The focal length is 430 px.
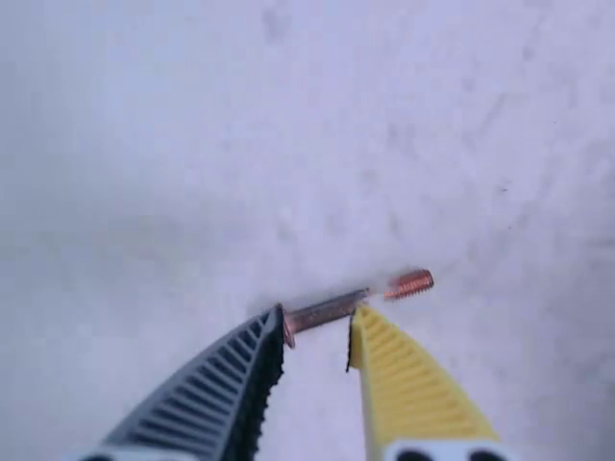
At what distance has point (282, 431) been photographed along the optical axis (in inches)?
7.77

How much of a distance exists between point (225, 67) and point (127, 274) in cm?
9.9

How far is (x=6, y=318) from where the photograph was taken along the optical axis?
19.8 centimetres

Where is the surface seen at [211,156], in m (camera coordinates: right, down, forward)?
(-0.042, -0.033, 0.186)

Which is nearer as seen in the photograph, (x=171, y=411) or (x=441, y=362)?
(x=171, y=411)

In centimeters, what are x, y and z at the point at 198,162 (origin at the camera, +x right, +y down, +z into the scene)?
(-4.8, -3.0, 18.7)

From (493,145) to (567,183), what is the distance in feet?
0.112

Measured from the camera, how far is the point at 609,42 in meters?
0.170

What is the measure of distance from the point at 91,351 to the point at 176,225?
0.071 m

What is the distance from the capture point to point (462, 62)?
6.87 inches

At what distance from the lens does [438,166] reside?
18.0 cm

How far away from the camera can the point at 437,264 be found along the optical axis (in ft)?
0.607

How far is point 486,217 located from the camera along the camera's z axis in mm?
182

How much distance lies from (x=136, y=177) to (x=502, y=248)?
159mm

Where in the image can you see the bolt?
[356,301]

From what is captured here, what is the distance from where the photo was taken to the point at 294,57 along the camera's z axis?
0.586ft
